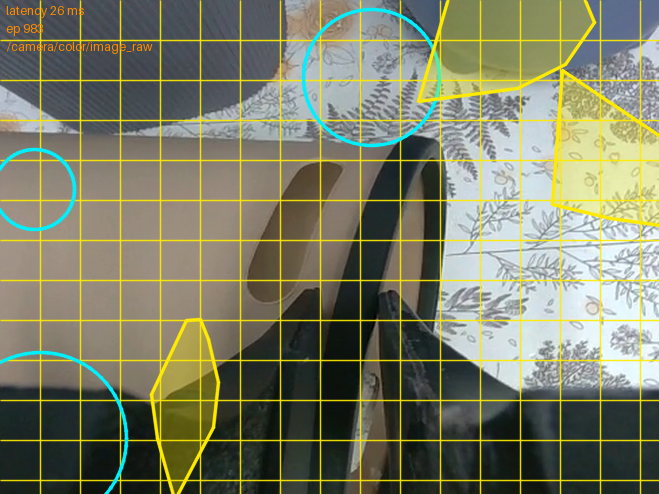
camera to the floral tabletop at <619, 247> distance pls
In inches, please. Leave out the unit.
12.7
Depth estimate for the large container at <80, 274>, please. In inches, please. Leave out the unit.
7.1
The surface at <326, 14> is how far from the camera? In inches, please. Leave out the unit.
16.1
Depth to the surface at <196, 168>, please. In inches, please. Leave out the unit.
7.5
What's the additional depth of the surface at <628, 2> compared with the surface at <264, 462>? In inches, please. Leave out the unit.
7.7
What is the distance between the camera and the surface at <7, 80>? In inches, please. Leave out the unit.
13.3
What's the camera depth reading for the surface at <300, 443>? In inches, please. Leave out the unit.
4.4
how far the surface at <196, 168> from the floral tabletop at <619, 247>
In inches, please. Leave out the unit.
10.5
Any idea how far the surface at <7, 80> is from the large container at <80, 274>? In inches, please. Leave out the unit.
9.0
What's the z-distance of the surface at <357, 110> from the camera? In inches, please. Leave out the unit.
15.0
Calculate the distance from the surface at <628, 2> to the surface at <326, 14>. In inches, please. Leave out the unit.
8.6
